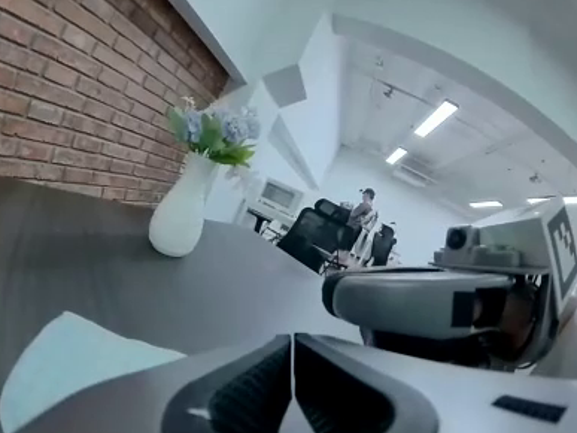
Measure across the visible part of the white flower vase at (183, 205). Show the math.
Physical size: about 8.0 cm
Edge pixels: (165, 196), (203, 215)
Size in the image = sqrt((203 - 165)^2 + (215 - 196)^2) = 42 px
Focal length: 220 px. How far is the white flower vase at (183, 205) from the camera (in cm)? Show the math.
Depth = focal length * physical size / size in the image = 220 * 8.0 / 42 = 41.9 cm
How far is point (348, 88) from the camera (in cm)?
348.5
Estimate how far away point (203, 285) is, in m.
0.374
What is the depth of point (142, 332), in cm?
21.6
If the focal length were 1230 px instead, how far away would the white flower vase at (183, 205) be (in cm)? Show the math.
Depth = focal length * physical size / size in the image = 1230 * 8.0 / 42 = 234.3 cm
